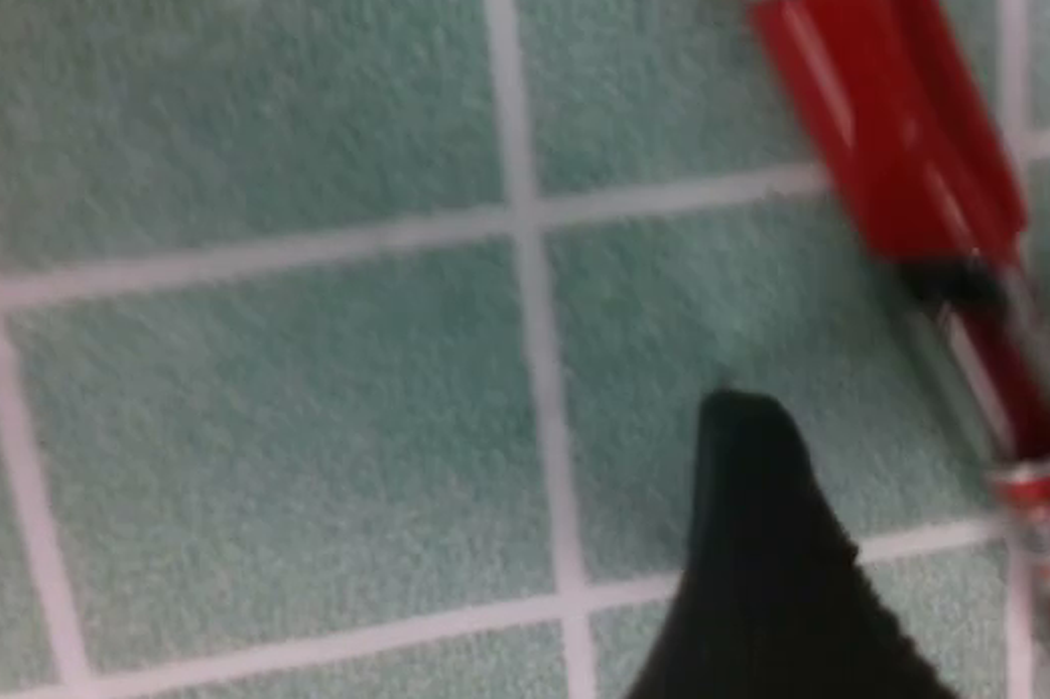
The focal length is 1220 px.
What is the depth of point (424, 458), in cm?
11.6
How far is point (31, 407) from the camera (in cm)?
10.8
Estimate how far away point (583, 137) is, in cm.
11.1
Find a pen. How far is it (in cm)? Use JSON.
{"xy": [859, 73], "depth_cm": 9.9}
